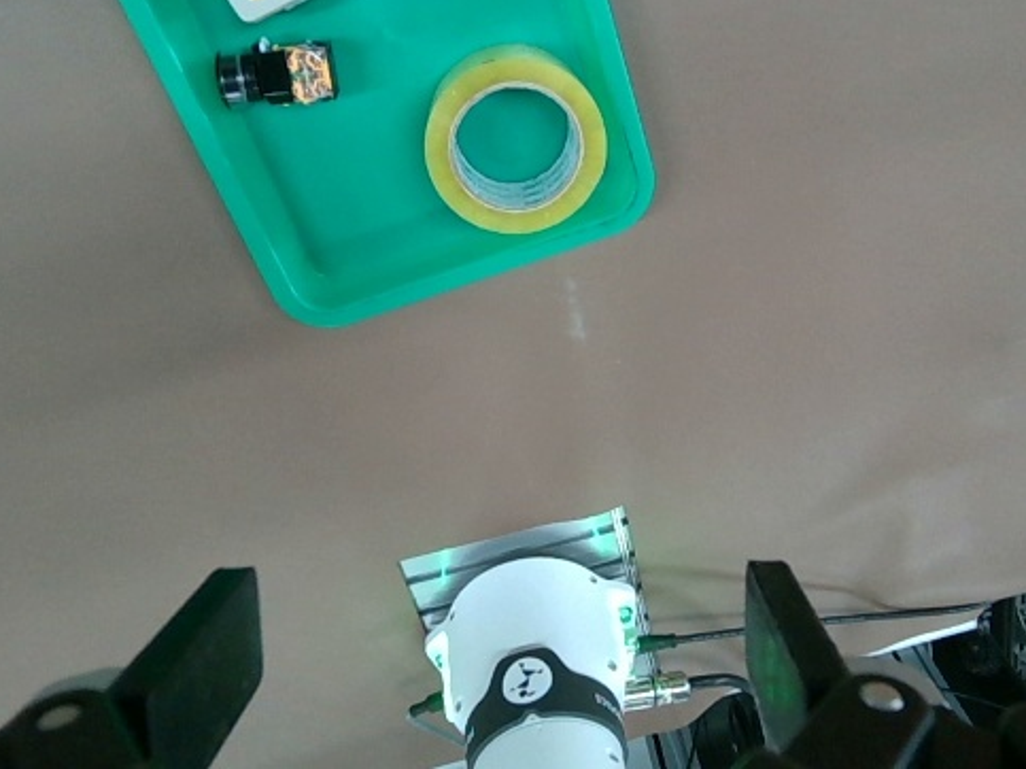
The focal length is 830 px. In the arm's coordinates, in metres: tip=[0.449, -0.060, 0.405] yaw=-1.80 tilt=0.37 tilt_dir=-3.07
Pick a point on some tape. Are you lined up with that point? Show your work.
Tape: at (536, 204)
Where the gripper would land: (467, 116)
Offset right in the image ≈ 0.039 m
Offset up in the image ≈ -0.061 m
Image right, in the arm's axes = (cos(yaw), sin(yaw)) = (cos(-1.80), sin(-1.80)) = (-0.227, -0.974)
Image up, in the arm's axes = (-sin(yaw), cos(yaw)) = (0.974, -0.227)
Move = offset right × image right + offset up × image up = 0.039 × (-0.227, -0.974) + (-0.061) × (0.974, -0.227) = (-0.068, -0.024) m
New position = tip + move = (0.449, -0.060) + (-0.068, -0.024) = (0.381, -0.084) m
Length of the move = √((-0.068)² + (-0.024)²) = 0.072 m
Lined up (within 0.02 m)? 0.072 ≥ 0.02, so no
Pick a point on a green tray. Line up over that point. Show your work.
Green tray: at (351, 236)
Where the gripper would land: (467, 116)
Offset right in the image ≈ -0.083 m
Offset up in the image ≈ -0.089 m
Image right, in the arm's axes = (cos(yaw), sin(yaw)) = (cos(-1.80), sin(-1.80)) = (-0.227, -0.974)
Image up, in the arm's axes = (-sin(yaw), cos(yaw)) = (0.974, -0.227)
Move = offset right × image right + offset up × image up = -0.083 × (-0.227, -0.974) + (-0.089) × (0.974, -0.227) = (-0.068, 0.101) m
New position = tip + move = (0.449, -0.060) + (-0.068, 0.101) = (0.381, 0.041) m
Length of the move = √((-0.068)² + 0.101²) = 0.122 m
Already lined up (within 0.02 m)? 0.122 ≥ 0.02, so no
